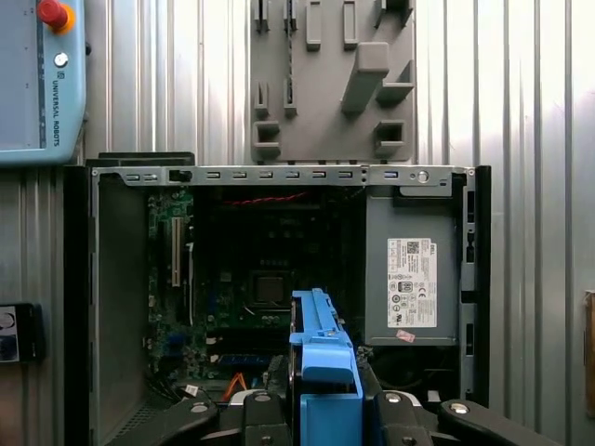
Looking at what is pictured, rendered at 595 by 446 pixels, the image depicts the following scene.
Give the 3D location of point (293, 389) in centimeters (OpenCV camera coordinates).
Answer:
(-0.2, 5.7, 12.9)

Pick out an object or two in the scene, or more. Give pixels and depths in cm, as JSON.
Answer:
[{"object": "power supply", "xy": [414, 279], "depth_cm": 31.8}, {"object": "control pendant", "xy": [42, 84], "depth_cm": 44.8}]

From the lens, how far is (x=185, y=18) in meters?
0.48

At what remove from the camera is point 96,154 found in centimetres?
48.2

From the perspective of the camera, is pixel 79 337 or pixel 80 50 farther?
pixel 80 50

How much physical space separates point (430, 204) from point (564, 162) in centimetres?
28.3

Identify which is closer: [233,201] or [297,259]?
[233,201]

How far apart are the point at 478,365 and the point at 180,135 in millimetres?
423

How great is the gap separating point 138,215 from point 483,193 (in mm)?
372

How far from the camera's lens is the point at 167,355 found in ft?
1.50

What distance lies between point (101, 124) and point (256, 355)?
0.36m

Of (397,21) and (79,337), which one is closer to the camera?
(79,337)

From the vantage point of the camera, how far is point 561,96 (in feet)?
1.54

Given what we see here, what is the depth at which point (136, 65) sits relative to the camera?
1.578ft

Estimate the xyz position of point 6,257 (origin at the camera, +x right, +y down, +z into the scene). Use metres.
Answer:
(-0.389, 0.041, 0.484)

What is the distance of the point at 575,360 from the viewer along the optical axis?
0.47 m

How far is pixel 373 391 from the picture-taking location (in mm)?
123

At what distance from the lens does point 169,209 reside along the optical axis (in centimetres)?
46.4
